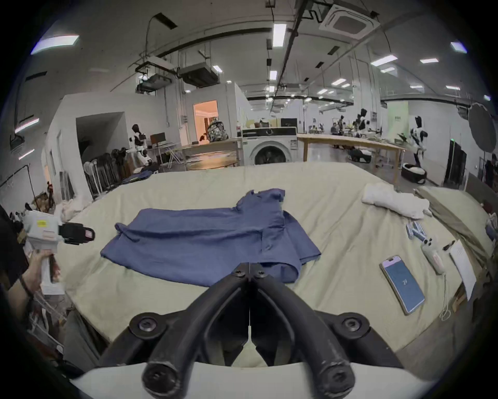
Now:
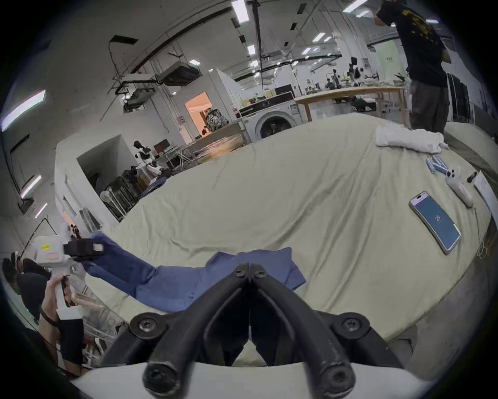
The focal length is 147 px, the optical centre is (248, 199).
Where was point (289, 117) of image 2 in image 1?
[286, 151]
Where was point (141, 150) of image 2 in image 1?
[137, 135]
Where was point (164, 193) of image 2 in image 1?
[146, 189]
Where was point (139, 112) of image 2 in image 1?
[149, 97]
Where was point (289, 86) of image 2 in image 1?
[295, 120]
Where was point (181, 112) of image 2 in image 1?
[187, 111]
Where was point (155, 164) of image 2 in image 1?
[145, 154]
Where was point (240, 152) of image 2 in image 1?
[231, 172]
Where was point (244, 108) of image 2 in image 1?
[247, 129]
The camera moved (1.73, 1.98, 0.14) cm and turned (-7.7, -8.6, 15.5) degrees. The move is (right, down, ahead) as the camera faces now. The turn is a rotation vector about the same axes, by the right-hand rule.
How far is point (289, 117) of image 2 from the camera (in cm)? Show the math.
Match in image 1: (286, 151)
Lens distortion: too large to triangulate
Depth ≈ 136.4 cm
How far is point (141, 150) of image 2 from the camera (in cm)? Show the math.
Match in image 1: (137, 135)
Lens distortion: too large to triangulate
Depth ≈ 318.2 cm
